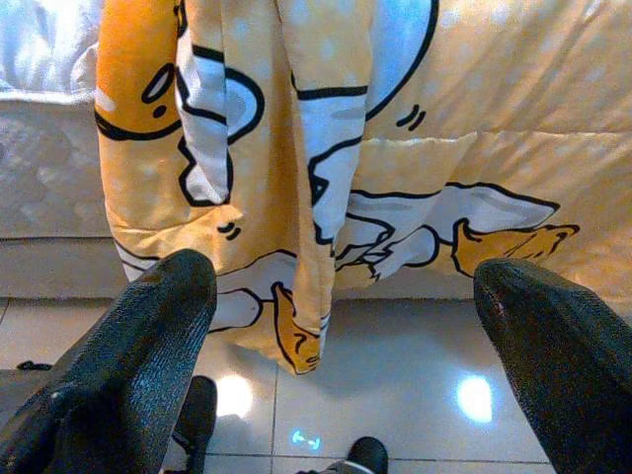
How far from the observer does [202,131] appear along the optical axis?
0.836 feet

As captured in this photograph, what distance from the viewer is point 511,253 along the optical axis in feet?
1.447

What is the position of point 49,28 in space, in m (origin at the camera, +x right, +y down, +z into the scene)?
(-0.185, -0.145, 0.286)

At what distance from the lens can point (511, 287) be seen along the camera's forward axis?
0.279 feet

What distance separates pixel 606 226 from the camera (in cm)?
40.6

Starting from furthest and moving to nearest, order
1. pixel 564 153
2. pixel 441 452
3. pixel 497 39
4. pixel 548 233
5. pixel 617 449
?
pixel 441 452 → pixel 548 233 → pixel 564 153 → pixel 497 39 → pixel 617 449

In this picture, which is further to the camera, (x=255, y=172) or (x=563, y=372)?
(x=255, y=172)

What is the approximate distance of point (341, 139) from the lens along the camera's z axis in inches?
10.72

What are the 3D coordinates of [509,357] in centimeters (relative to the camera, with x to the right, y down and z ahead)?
(4.6, 2.9, 9.0)

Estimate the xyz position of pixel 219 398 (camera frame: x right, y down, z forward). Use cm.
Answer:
(-15.3, 28.9, 68.4)

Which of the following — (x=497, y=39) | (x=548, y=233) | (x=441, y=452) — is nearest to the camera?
(x=497, y=39)

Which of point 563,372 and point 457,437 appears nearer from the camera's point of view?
point 563,372

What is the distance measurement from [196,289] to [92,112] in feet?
0.966

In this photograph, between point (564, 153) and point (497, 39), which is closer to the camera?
point (497, 39)

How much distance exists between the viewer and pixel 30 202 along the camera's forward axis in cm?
45.3

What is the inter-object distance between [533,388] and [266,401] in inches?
26.09

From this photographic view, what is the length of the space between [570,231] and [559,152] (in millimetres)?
135

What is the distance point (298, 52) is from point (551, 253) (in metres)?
0.391

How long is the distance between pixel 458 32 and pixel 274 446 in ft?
2.092

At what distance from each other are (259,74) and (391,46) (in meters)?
0.100

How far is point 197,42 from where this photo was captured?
21.5 centimetres

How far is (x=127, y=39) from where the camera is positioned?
246 mm

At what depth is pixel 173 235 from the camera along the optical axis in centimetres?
34.0
